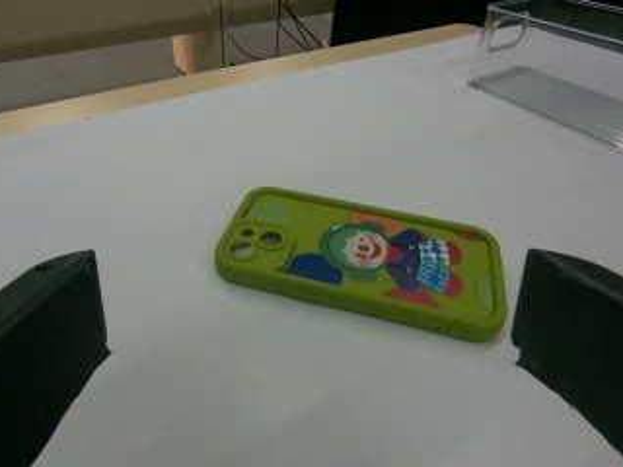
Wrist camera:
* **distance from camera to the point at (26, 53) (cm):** 128.7
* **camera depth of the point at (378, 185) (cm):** 30.7
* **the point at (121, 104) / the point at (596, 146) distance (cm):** 43.1
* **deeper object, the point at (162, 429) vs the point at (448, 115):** point at (448, 115)
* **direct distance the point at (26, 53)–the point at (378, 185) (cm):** 148.8
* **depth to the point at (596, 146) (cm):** 37.3
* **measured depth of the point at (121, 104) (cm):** 40.4
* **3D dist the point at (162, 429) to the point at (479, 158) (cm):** 29.8
